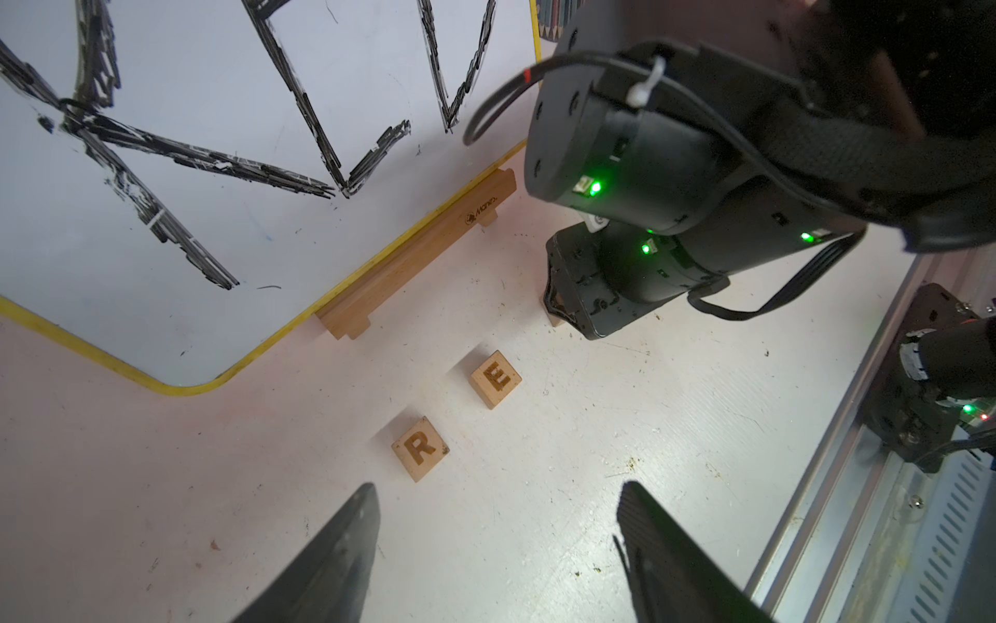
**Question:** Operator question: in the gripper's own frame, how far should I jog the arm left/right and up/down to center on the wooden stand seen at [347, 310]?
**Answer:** It's 4.3 inches to the left and 1.1 inches down in the gripper's frame.

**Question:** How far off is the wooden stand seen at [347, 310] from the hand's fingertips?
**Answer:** 7.7 inches, roughly.

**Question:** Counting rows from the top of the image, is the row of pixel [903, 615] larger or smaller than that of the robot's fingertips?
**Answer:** The row number is larger for pixel [903, 615].

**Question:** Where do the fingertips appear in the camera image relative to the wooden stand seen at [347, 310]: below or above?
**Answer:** The fingertips appear below the wooden stand seen at [347, 310] in the camera image.

